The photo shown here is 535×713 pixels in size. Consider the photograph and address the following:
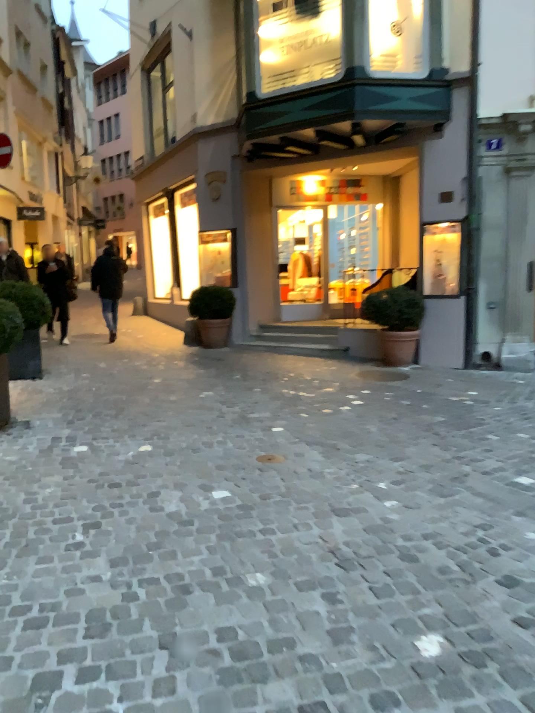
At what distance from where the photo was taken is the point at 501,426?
4.79 m

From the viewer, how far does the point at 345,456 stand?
411 centimetres

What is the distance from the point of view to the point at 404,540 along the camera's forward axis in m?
2.83

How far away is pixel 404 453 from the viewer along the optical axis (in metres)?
4.16

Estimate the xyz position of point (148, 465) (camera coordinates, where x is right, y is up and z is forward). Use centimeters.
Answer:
(-78, -77, 390)

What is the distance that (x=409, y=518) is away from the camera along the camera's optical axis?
3084mm

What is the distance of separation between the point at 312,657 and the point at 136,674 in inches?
22.6

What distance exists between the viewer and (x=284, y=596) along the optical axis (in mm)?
2352

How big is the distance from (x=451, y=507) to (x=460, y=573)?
73 cm

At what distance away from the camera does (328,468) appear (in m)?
3.88

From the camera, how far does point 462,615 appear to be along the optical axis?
2.22 metres

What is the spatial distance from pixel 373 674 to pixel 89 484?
2.18 meters

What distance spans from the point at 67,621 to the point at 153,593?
1.11ft

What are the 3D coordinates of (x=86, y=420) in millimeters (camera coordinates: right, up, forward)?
(-1511, -604, 4992)

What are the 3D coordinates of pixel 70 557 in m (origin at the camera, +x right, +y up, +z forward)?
(-0.88, -0.93, 2.66)

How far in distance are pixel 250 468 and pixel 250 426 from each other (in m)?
1.02

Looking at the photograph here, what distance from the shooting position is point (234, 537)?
2.86 meters
